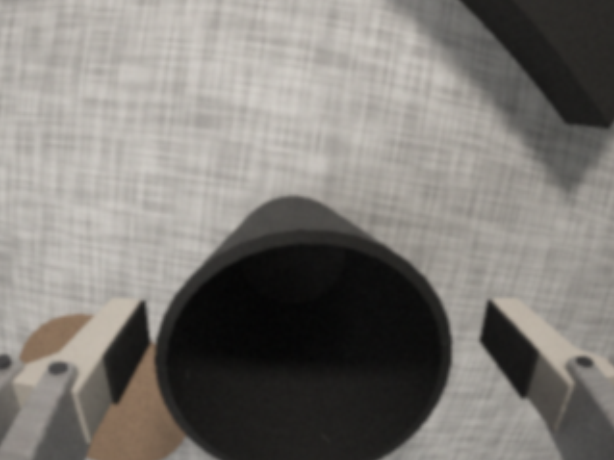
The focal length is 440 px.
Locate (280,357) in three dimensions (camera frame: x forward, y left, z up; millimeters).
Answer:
(163, 10, -48)

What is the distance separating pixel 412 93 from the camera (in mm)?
184

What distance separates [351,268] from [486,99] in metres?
0.099

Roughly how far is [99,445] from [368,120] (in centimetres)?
23.2

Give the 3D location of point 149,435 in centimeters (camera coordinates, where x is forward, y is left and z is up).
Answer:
(21.8, 8.7, -11.6)

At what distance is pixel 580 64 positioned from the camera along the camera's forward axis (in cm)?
14.9

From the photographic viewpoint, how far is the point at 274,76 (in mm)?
178

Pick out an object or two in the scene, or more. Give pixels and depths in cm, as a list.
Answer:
- cup (303,347): 17.0 cm

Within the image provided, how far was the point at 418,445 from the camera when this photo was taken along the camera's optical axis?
236mm

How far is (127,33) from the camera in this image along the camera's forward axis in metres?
0.168

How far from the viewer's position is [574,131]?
193 mm

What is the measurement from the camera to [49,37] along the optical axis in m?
0.165

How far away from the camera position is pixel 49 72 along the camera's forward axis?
0.554 feet
